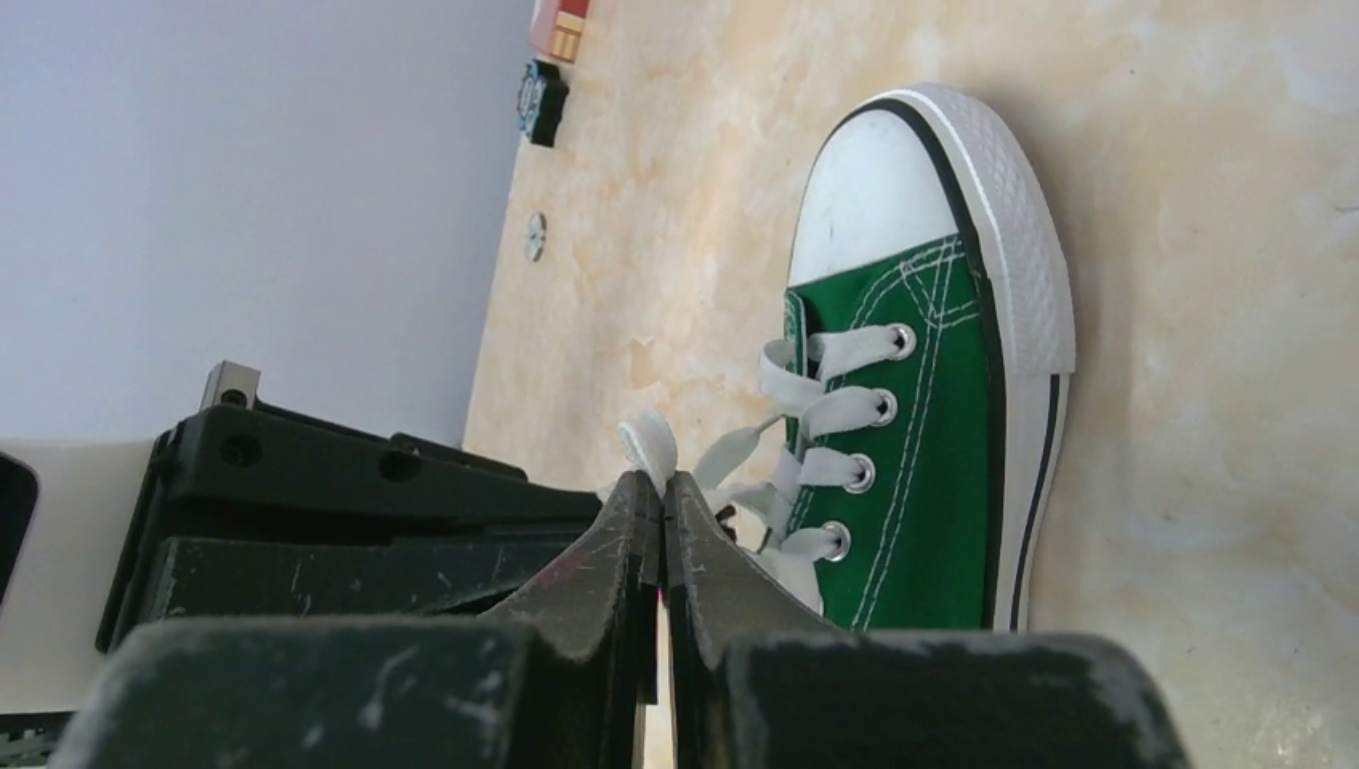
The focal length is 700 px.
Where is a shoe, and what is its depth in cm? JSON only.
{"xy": [917, 369], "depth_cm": 16.7}
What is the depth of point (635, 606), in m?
0.086
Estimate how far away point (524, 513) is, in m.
0.164
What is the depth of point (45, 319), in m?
0.576
